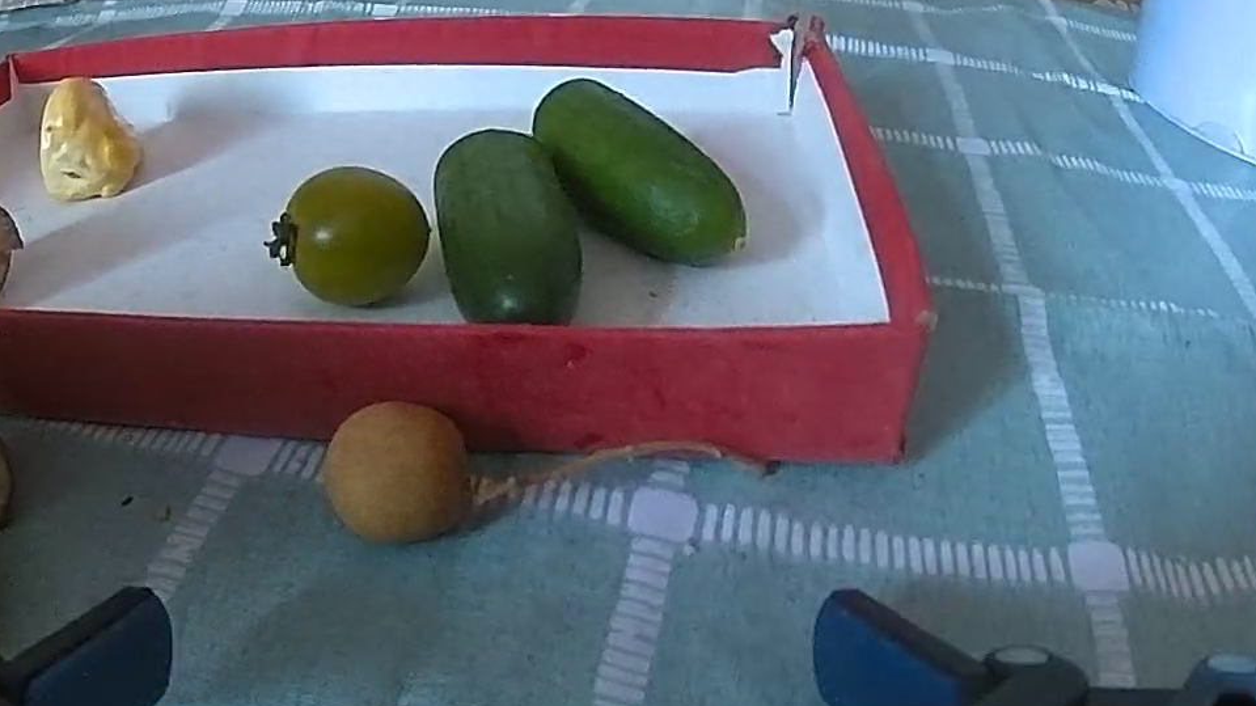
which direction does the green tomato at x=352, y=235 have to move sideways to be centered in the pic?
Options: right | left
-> right
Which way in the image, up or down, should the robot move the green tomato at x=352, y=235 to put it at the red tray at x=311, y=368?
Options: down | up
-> down
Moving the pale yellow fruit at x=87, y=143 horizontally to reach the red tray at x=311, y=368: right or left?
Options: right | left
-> right
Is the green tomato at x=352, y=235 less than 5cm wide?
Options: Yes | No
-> Yes
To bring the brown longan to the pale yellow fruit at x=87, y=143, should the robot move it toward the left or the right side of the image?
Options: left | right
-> left
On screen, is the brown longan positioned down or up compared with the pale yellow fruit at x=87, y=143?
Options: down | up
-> down
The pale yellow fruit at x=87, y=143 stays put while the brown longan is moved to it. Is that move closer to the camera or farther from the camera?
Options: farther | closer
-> farther
